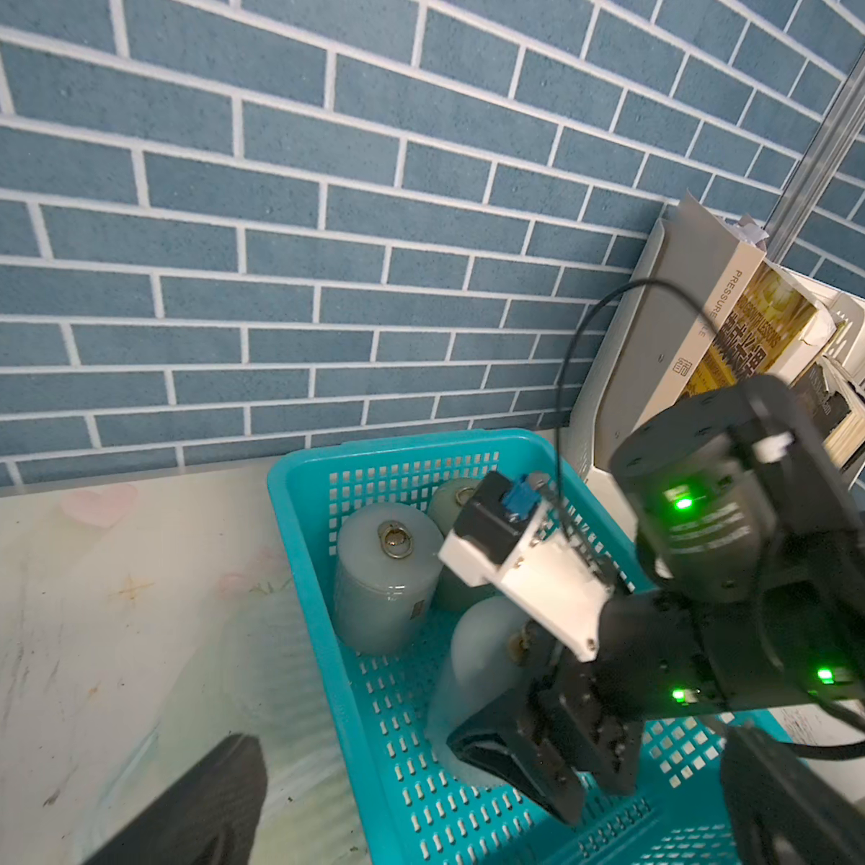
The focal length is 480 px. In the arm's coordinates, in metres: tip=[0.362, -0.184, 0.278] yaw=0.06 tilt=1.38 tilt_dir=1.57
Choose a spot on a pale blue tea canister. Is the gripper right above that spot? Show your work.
Pale blue tea canister: at (478, 667)
Spot straight below the gripper: below the picture
Error right in the picture ≈ 0.037 m
Error up in the picture ≈ 0.106 m
Picture right, in the arm's axes = (cos(yaw), sin(yaw)) = (cos(0.06), sin(0.06)) = (0.998, 0.060)
Picture up, in the arm's axes = (-sin(yaw), cos(yaw)) = (-0.060, 0.998)
Move = error right * picture right + error up * picture up = 0.037 * (0.998, 0.060) + 0.106 * (-0.060, 0.998) = (0.031, 0.108) m
New position = tip + move = (0.362, -0.184) + (0.031, 0.108) = (0.393, -0.076) m
Length of the move = sqrt(0.031^2 + 0.108^2) = 0.112 m
Lined up (within 0.02 m)? 0.112 >= 0.02, so no
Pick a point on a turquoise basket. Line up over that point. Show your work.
Turquoise basket: at (311, 480)
Spot straight below the gripper: below the picture
Error right in the picture ≈ -0.093 m
Error up in the picture ≈ 0.245 m
Picture right, in the arm's axes = (cos(yaw), sin(yaw)) = (cos(0.06), sin(0.06)) = (0.998, 0.060)
Picture up, in the arm's axes = (-sin(yaw), cos(yaw)) = (-0.060, 0.998)
Move = error right * picture right + error up * picture up = -0.093 * (0.998, 0.060) + 0.245 * (-0.060, 0.998) = (-0.108, 0.239) m
New position = tip + move = (0.362, -0.184) + (-0.108, 0.239) = (0.254, 0.055) m
Length of the move = sqrt((-0.108)^2 + 0.239^2) = 0.262 m
Lined up before moving (within 0.02 m)? 0.262 >= 0.02, so no
